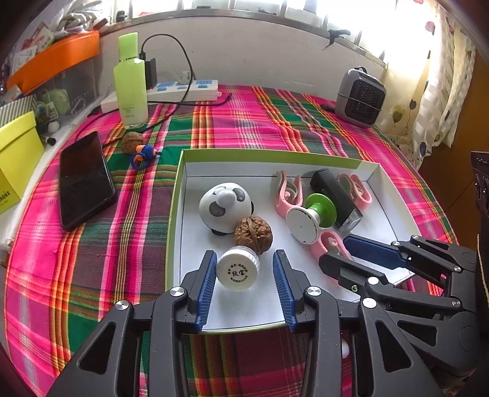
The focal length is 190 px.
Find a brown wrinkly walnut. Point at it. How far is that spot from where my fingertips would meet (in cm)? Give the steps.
Where the fingertips would meet: pixel (244, 256), depth ~ 13.1 cm
Brown wrinkly walnut: pixel (253, 234), depth ~ 12.9 cm
Forward = object depth - fingertip depth = 12.9 - 13.1 = -0.2 cm
Right of the fingertips ~ 0.6 cm
Down from the fingertips ~ -1.7 cm
Distance = sqrt(forward**2 + right**2 + down**2) = sqrt((-0.2)**2 + 0.6**2 + (-1.7)**2) = 1.8 cm
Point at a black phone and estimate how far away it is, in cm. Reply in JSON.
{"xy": [86, 180], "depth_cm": 15.5}
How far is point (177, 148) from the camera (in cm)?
21.1
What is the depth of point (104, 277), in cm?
11.4
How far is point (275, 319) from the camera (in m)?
0.116
